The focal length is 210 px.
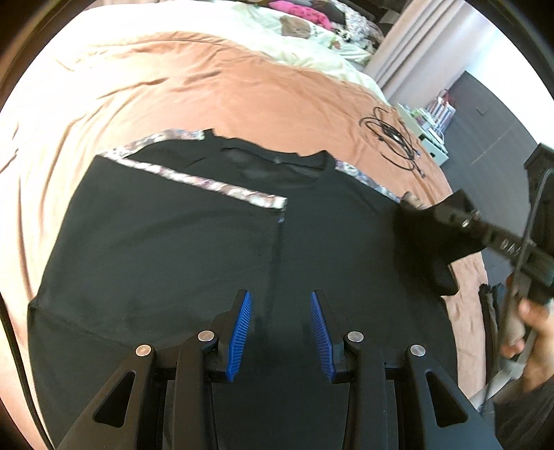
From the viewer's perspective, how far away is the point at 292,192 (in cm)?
27.1

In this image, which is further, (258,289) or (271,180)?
(271,180)

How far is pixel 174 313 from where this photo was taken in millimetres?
151

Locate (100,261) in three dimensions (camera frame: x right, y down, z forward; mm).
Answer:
(-160, 23, 140)

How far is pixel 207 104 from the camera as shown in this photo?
1.020 feet

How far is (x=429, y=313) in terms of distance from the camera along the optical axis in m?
0.253

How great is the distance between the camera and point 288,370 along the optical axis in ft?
0.542

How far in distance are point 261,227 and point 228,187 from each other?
0.061 m

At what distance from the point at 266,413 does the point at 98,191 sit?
0.904ft

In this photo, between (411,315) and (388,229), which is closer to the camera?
(411,315)

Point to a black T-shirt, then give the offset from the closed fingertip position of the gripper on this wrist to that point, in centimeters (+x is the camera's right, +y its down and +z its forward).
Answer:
[166,249], offset (-10.2, -2.2, 4.3)

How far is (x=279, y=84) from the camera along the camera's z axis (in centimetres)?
43.2

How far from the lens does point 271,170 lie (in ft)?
0.919

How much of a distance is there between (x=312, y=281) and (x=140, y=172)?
0.226 metres

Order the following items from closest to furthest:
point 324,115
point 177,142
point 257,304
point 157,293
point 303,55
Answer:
point 157,293 → point 257,304 → point 177,142 → point 324,115 → point 303,55

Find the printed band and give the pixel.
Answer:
(207,182)

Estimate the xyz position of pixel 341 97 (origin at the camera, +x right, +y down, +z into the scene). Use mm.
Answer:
(185, -407, 508)

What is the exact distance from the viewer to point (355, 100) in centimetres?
53.3

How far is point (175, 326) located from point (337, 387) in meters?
0.165

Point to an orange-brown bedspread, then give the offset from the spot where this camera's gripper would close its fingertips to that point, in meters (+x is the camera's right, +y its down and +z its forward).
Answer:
[242,90], offset (-0.077, -0.342, 0.236)
